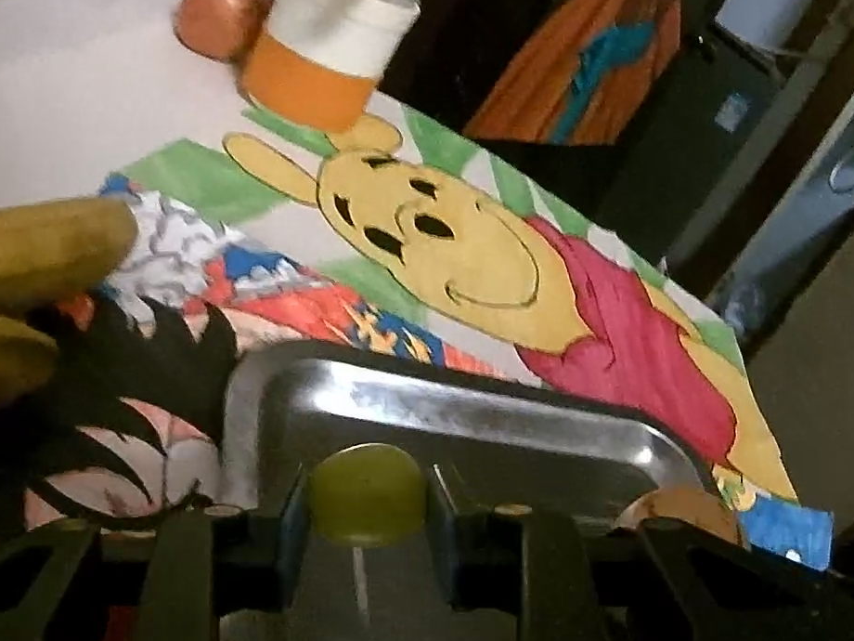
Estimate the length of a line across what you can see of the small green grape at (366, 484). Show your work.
Physical span: about 2.2 cm
Opposite edges: (362, 444), (373, 546)
Apparent span = sqrt((373 - 362)^2 + (546 - 444)^2) = 103 px
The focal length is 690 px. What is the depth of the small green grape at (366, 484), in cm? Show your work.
Distance from the camera = focal length * physical span / apparent span = 690 * 2.2 / 103 = 14.7 cm
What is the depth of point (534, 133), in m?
0.964
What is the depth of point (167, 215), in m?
0.271
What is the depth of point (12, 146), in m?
0.266
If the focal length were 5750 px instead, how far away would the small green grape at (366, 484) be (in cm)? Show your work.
Distance from the camera = focal length * physical span / apparent span = 5750 * 2.2 / 103 = 122.8 cm
